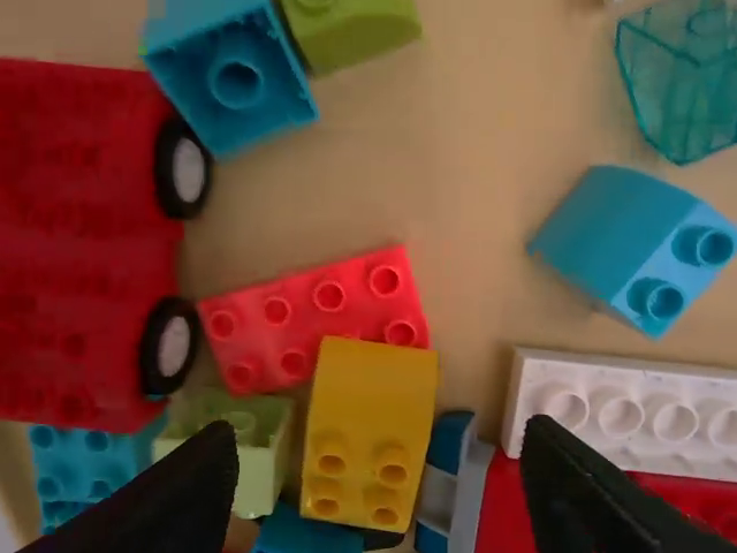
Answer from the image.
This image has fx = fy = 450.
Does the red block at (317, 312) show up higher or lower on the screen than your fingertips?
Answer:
Higher.
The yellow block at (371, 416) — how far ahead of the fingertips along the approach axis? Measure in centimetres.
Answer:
1.9
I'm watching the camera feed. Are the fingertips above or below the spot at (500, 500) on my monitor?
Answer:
Above.
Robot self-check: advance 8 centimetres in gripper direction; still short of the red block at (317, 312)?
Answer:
No.
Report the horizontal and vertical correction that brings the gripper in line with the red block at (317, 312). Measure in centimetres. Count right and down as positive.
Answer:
[-1.8, -0.7]
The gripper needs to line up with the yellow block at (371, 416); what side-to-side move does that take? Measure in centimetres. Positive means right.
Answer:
-0.2
